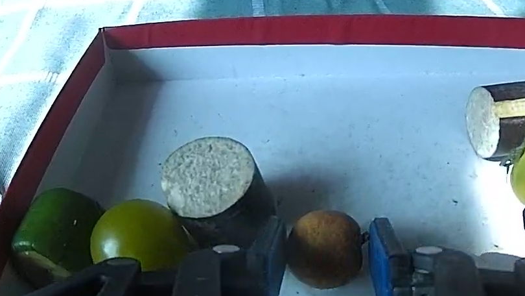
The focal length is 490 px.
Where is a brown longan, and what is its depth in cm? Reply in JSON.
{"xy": [327, 248], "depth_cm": 14.1}
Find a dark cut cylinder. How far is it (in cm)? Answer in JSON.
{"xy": [217, 193], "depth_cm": 15.3}
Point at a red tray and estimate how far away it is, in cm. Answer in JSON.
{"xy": [343, 28], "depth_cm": 25.5}
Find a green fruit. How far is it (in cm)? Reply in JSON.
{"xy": [55, 235], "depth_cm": 13.6}
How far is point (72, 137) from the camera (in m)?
0.196
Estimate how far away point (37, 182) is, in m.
0.162
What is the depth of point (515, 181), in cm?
18.6
